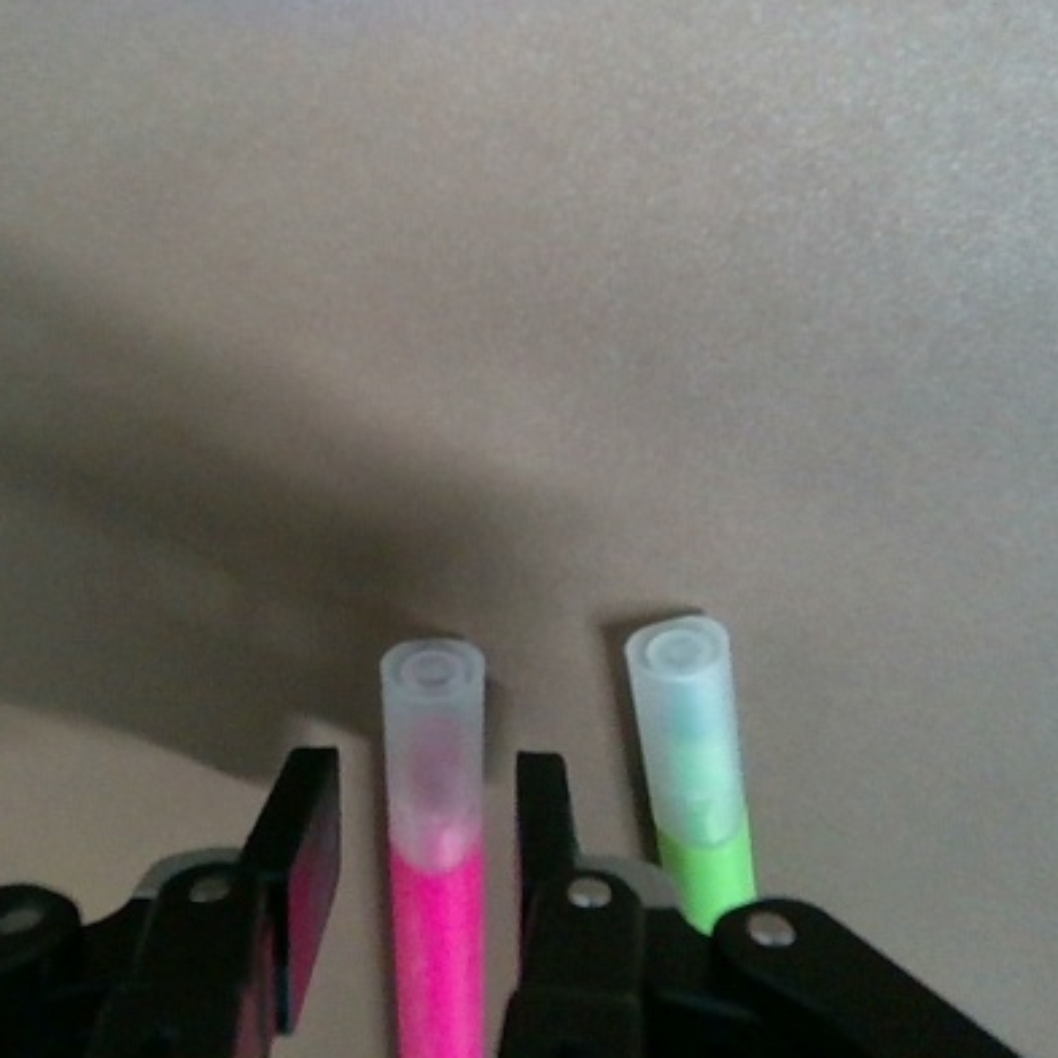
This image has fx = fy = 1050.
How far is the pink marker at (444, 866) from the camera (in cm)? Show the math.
Physical size ≈ 1.5 cm
Opposite edges: (390, 867), (484, 866)
Size in pixels = √((484 − 390)² + (867 − 866)²) = 94 px
Depth = focal length × physical size / size in pixels = 1050 × 1.5 / 94 = 16.8 cm
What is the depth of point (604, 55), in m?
0.122
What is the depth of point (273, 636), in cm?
15.7
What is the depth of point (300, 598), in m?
0.155
